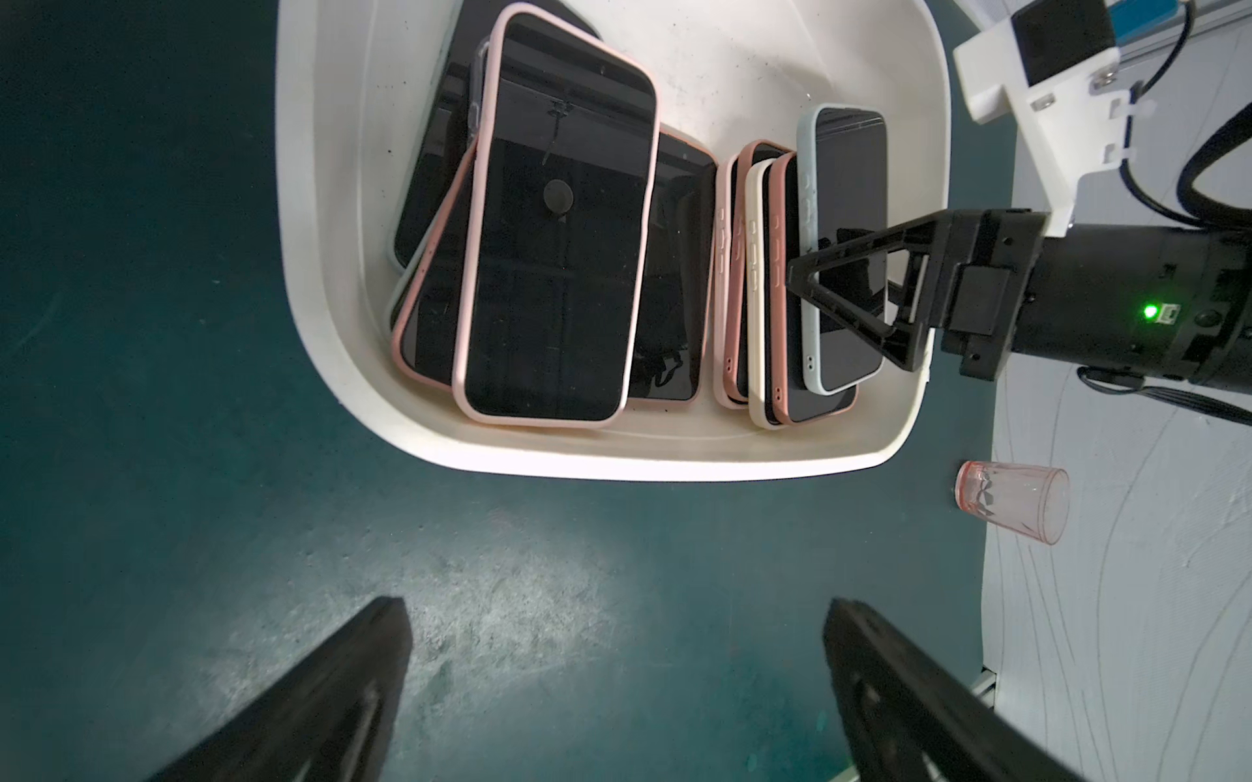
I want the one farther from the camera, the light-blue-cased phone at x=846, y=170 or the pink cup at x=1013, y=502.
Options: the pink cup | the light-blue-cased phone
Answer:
the pink cup
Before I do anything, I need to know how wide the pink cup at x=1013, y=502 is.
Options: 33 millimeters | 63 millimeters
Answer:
63 millimeters
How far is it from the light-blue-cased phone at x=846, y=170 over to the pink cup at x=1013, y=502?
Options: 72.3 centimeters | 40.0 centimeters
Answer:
40.0 centimeters
